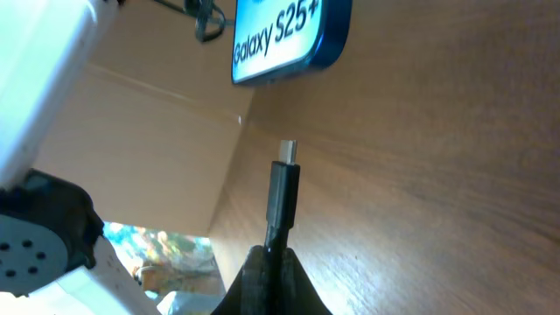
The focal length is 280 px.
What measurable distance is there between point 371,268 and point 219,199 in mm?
662

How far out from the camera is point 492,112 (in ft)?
0.804

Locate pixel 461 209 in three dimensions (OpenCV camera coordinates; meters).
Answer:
(0.161, 0.046, 0.246)

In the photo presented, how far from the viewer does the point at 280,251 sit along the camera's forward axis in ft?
0.281

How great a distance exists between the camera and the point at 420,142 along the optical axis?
0.302 metres

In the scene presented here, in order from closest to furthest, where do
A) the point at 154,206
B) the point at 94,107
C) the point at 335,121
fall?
the point at 335,121 → the point at 94,107 → the point at 154,206

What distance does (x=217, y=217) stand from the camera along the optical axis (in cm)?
87.6

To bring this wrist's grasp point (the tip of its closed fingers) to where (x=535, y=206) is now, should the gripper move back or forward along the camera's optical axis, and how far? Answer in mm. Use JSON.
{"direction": "forward", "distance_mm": 107}

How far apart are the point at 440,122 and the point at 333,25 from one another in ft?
0.885

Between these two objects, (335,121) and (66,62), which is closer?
(66,62)

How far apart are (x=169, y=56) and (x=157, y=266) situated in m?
2.466

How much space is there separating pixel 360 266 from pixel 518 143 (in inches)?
7.83

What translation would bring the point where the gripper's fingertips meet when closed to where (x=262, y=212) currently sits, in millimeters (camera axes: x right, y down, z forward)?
(-30, 82, 503)

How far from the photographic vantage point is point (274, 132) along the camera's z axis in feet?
2.166

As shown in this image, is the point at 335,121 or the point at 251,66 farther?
the point at 335,121

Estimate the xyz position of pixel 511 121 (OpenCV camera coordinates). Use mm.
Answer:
(192, -29, 230)

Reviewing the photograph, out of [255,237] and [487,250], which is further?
[255,237]

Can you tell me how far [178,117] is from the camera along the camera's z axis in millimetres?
819

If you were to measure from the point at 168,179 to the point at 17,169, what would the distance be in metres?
0.641

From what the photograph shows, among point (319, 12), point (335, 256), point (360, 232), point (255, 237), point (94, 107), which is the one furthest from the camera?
point (94, 107)

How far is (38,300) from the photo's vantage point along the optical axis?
9.45 inches

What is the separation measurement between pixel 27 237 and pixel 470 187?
0.359 metres

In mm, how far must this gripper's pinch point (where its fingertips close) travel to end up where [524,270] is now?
207

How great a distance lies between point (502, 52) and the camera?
0.822 feet

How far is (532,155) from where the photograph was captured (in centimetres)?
21.2

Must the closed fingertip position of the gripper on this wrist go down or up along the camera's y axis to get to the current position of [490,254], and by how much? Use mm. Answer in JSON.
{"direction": "down", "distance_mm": 41}

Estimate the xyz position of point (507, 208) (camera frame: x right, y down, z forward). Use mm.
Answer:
(177, 40, 216)
